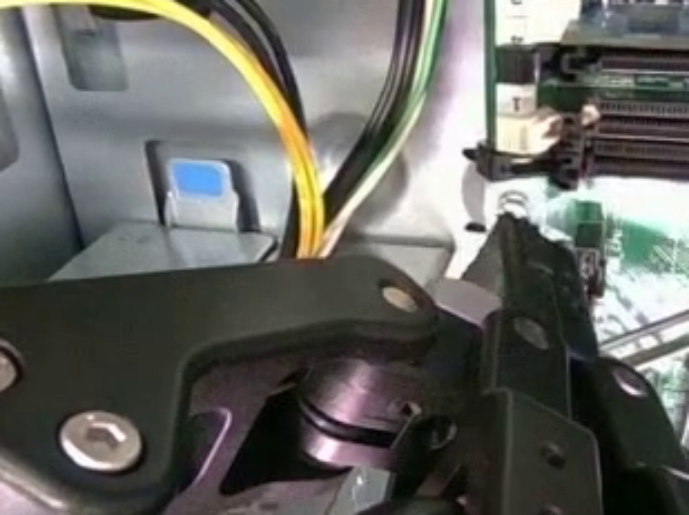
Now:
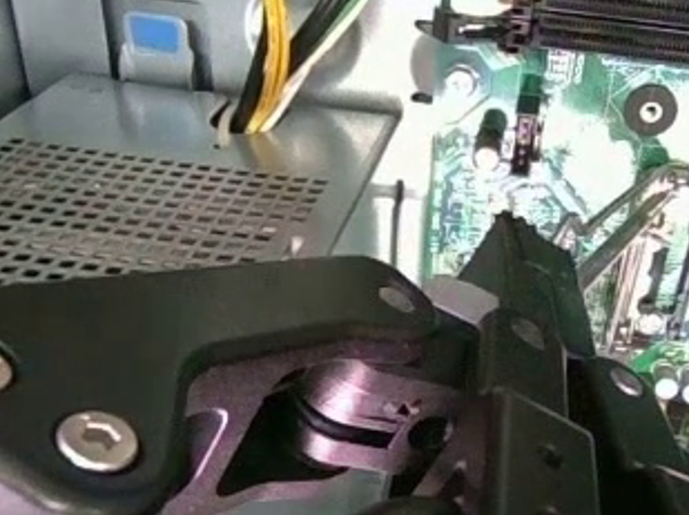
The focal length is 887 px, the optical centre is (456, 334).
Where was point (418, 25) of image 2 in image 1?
[466, 154]
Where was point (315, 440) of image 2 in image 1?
moved
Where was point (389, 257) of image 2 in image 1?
hidden
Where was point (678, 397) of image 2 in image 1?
out of view
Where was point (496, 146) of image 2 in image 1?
hidden
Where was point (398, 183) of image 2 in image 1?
hidden
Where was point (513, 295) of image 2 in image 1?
on the gripper
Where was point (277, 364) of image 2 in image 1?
on the gripper
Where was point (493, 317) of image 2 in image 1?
on the gripper
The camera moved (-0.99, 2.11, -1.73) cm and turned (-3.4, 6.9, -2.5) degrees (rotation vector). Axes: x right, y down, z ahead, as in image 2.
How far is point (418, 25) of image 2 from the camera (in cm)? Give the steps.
Match in image 1: (466, 154)
Lens distortion: small
Corrected for the turn = (466, 154) rotated by (3.4, -6.9, 2.5) degrees = (367, 96)
Parallax in y = 96 − 25 = 71 px
Pixels from centre = 96 − 334 = -238 px
Depth = (focal length × move down − pixels from centre × move ahead) ÷ parallax = (887 × 2.11 − (-238) × (-1.73)) ÷ 71 = (1871.57 − 411.74) ÷ 71 = 1459.83 ÷ 71 = 20.6 cm
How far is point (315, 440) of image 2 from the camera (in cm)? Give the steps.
Match in image 1: it moved, so can't triangulate
Depth ≈ 11.4 cm
